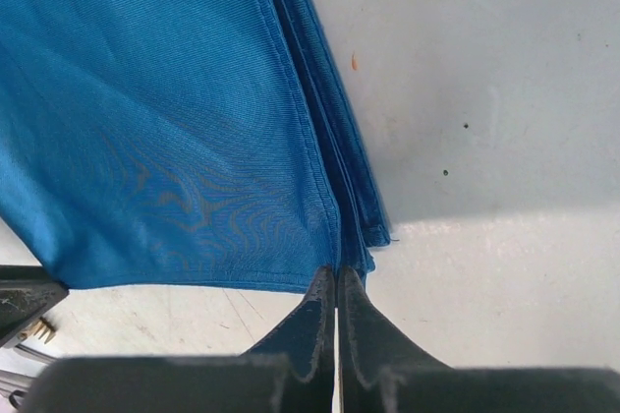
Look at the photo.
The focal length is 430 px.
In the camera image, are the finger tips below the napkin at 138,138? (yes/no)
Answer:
yes
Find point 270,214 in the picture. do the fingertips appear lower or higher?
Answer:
lower
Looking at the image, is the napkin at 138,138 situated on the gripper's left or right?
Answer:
left
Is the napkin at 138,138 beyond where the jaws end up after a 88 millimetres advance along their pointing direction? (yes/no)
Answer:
no
